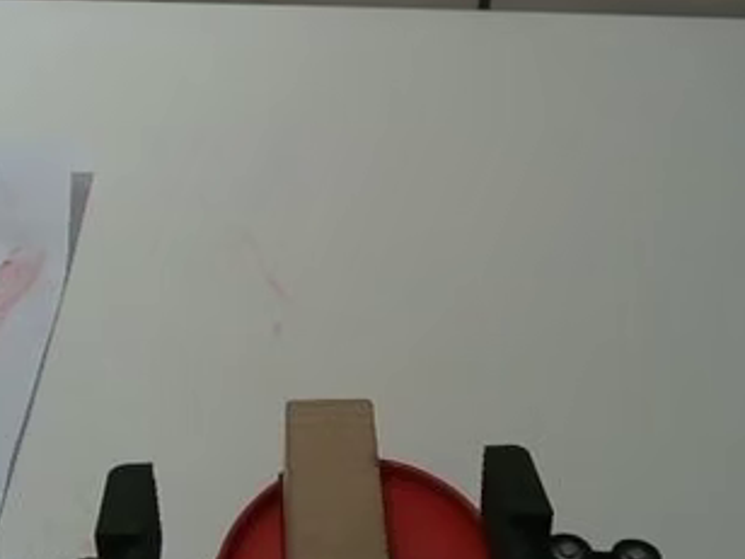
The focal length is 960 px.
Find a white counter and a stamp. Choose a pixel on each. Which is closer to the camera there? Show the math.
White counter: pixel (661, 219), depth ~ 28.5 cm
Stamp: pixel (335, 533), depth ~ 16.2 cm
Compare the depths: 16.2 < 28.5
Closer to the camera: stamp
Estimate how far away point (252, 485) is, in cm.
23.2
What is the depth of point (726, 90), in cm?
31.7
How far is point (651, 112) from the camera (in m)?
0.312
